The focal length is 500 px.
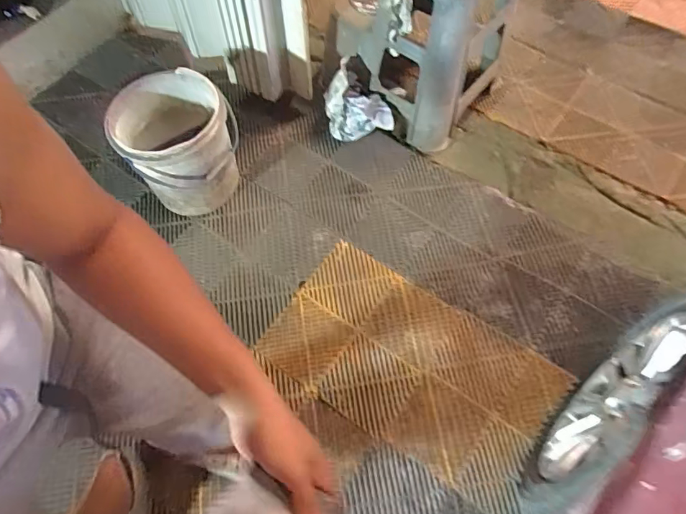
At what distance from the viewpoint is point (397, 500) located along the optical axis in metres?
1.124

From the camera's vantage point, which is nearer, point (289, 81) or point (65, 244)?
point (65, 244)

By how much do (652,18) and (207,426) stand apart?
2148mm

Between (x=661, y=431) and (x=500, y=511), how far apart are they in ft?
1.906

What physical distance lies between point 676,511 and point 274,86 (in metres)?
1.404

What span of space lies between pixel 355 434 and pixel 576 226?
0.861 meters

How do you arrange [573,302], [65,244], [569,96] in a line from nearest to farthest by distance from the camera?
[65,244] → [573,302] → [569,96]

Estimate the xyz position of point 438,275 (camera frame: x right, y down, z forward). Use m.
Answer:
(0.264, 0.052, 1.370)

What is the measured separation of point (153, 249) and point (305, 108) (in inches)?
50.01

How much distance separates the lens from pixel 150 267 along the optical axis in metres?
0.449

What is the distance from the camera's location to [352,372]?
1252 millimetres

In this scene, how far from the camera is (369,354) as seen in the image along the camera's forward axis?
1.278 m

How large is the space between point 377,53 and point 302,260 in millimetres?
650

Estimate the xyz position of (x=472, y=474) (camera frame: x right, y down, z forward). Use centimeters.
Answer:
(29.3, 49.2, 111.8)

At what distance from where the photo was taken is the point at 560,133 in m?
1.638

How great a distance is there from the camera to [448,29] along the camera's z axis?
127.4 centimetres

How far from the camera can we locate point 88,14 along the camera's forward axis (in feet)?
5.462

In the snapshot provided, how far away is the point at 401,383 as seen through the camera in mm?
1242

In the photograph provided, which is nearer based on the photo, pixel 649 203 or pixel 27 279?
pixel 27 279

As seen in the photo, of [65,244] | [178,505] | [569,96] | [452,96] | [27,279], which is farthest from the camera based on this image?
[569,96]

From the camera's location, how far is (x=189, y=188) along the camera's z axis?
1.294 metres

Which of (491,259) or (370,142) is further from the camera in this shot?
(370,142)

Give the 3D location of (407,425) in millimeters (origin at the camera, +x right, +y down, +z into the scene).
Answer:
(156, 406, 1192)
